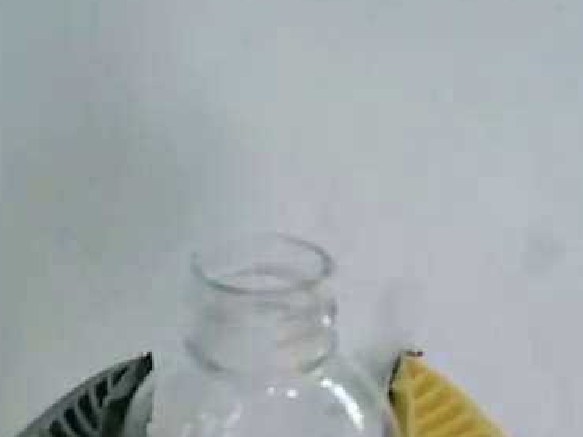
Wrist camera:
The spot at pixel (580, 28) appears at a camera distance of 0.326 meters.
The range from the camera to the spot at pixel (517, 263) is 0.273 meters.
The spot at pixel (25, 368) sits 0.225 meters from the camera.
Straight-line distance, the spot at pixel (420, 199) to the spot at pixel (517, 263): 0.043 meters.
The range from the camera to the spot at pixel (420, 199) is 0.277 meters.
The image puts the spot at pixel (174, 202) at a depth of 0.261 meters.
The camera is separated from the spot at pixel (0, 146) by 0.259 meters.
